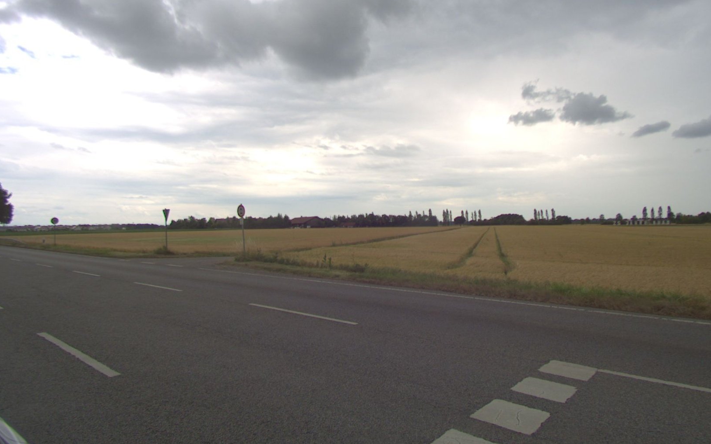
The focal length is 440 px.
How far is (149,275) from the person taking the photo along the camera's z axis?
15.4m

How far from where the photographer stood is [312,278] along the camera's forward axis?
14936 mm

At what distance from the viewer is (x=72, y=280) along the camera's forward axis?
14080mm

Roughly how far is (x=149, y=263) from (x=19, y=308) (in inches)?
561

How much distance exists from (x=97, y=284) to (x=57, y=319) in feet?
18.9

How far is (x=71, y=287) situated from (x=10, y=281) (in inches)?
143

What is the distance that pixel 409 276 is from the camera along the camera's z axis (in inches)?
541

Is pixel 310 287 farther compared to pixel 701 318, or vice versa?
pixel 310 287

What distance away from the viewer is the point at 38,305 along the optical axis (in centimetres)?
876

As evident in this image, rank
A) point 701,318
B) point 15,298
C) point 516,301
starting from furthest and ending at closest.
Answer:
point 15,298 → point 516,301 → point 701,318

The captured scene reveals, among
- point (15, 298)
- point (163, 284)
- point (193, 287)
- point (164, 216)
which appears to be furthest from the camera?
point (164, 216)

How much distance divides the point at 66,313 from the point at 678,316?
10.7 meters

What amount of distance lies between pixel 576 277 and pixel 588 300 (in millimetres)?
5957

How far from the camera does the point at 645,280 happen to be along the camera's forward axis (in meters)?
13.3

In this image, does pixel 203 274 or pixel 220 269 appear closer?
pixel 203 274

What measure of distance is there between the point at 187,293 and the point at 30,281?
6.91 meters

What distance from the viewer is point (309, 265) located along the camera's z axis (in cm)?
2050

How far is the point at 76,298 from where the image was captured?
9.72m

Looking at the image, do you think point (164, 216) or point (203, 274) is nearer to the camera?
point (203, 274)

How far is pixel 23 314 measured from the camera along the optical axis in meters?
7.84

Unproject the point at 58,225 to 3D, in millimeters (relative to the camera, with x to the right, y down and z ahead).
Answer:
(-27610, 332, 41066)

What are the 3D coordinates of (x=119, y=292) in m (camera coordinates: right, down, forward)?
(-5.77, 1.68, 10.78)

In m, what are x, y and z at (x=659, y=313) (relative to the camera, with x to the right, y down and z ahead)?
(5.41, 1.58, 7.68)
